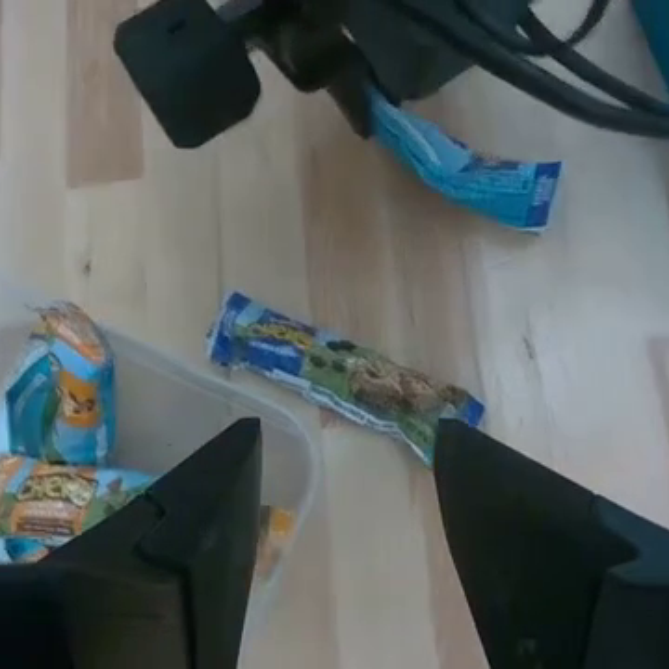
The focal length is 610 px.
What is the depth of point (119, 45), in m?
0.228
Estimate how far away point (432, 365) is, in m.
0.292
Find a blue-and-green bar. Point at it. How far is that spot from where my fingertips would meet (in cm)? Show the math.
Where the fingertips would meet: pixel (350, 441), depth ≈ 10.9 cm
Blue-and-green bar: pixel (335, 380), depth ≈ 28.1 cm
Ahead = object depth − fingertip depth = 28.1 − 10.9 = 17.2 cm
Right of the fingertips ≈ 1.0 cm
Down from the fingertips ≈ 0.1 cm
Straight-line distance = √(ahead² + right² + down²) = √(17.2² + 1.0² + 0.1²) = 17.2 cm
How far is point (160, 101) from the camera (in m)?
0.213
